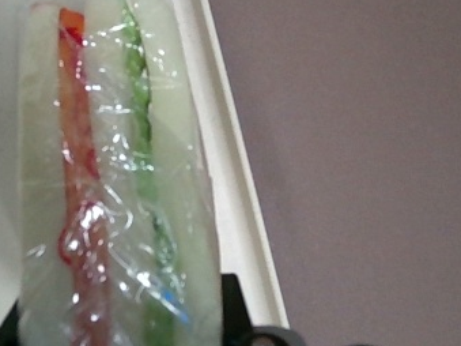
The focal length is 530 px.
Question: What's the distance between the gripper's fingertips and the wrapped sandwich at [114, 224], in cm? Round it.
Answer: Estimated at 4 cm.

